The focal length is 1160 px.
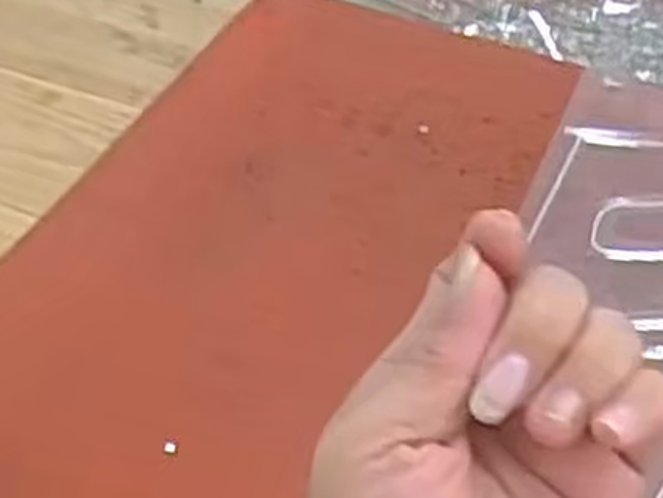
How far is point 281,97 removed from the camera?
616mm

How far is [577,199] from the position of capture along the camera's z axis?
533 millimetres

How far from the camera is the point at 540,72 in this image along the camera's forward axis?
0.619 meters

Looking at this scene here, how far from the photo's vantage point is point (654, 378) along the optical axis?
263mm

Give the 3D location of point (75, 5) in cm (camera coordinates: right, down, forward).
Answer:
(-14.4, -13.8, 71.9)

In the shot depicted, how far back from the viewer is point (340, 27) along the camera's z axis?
652 mm

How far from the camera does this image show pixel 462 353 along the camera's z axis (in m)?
0.268

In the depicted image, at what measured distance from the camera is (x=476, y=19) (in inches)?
34.35

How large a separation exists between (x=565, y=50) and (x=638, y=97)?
0.299m

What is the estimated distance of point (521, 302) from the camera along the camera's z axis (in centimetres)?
27.1

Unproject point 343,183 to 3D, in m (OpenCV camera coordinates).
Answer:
(0.008, -0.031, 0.578)

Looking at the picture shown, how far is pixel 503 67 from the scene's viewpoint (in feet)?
2.046

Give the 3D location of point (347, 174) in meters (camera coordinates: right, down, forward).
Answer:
(0.010, -0.036, 0.582)
